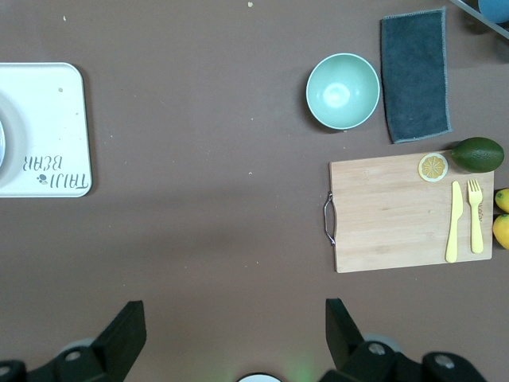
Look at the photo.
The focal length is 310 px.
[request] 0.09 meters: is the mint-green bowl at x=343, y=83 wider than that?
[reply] yes
